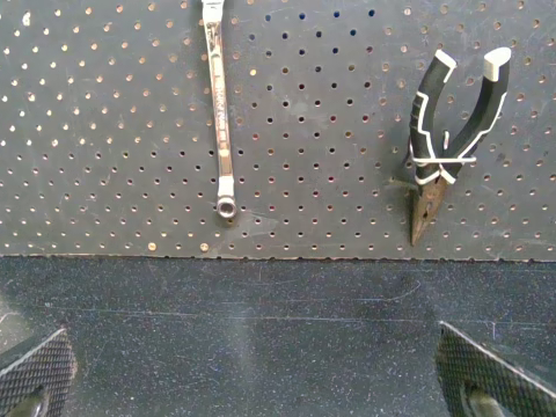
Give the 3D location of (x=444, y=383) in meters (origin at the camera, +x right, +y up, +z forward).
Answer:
(0.040, -0.042, 0.093)

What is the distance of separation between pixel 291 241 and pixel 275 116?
4.63 inches

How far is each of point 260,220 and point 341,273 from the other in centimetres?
8.9

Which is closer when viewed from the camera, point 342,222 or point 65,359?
point 65,359

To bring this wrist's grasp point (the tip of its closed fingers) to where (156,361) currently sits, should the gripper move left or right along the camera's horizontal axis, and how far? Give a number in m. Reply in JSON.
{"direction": "left", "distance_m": 0.079}

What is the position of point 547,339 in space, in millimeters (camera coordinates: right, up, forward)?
(193, -95, 286)

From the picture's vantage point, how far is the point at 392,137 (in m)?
0.321

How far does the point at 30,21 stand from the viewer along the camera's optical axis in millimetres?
288

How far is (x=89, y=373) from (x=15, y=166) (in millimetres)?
210

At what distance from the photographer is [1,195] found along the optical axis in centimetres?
34.4

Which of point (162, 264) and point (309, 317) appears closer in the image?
point (309, 317)

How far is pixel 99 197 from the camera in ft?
1.129

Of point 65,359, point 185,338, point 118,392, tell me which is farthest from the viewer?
point 185,338

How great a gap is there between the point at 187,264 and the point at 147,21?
0.216 m

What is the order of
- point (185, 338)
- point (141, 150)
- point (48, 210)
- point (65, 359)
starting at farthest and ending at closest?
point (48, 210)
point (141, 150)
point (185, 338)
point (65, 359)

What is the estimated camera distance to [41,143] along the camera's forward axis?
32.5cm

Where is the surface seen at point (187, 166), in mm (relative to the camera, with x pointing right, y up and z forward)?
(-82, 38, 332)

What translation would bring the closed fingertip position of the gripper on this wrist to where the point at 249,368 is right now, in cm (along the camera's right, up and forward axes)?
(-1.2, -7.7, 16.6)

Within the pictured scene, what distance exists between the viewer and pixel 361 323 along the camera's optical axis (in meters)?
0.298

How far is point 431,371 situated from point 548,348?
3.49 inches

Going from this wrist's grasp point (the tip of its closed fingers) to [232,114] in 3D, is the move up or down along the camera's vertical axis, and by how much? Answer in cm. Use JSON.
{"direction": "up", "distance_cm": 11.6}

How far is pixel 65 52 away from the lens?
0.297 m

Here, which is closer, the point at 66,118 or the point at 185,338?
the point at 185,338

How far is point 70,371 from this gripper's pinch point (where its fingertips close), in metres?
0.048

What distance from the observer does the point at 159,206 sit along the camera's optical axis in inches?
13.66

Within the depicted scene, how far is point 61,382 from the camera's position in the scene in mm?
91

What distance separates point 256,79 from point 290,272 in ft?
0.568
